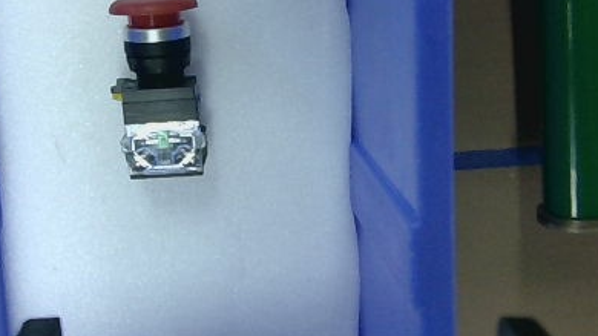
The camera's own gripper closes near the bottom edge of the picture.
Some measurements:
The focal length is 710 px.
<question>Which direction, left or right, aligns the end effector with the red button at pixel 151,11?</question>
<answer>The red button at pixel 151,11? left.</answer>
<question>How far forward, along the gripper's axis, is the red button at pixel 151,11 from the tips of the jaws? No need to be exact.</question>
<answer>About 14 centimeters.</answer>
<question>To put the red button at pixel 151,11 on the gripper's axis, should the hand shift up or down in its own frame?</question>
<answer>You'd move up.</answer>
